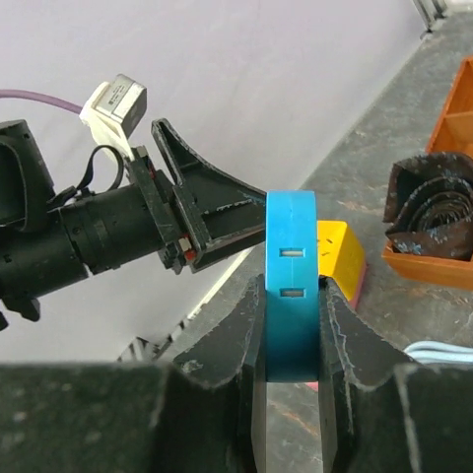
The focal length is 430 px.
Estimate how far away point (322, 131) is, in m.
0.70
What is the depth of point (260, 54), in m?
0.60
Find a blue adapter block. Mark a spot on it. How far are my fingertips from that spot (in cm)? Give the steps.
Where the fingertips would meet: pixel (295, 286), depth ≈ 15.0 cm
Blue adapter block: pixel (291, 246), depth ≈ 13.3 cm
Forward = object depth - fingertip depth = 13.3 - 15.0 = -1.7 cm
Right of the fingertips ≈ -0.1 cm
Down from the fingertips ≈ -1.4 cm
Total distance = √(forward² + right² + down²) = √((-1.7)² + (-0.1)² + (-1.4)²) = 2.2 cm
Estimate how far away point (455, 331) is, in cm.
37.4
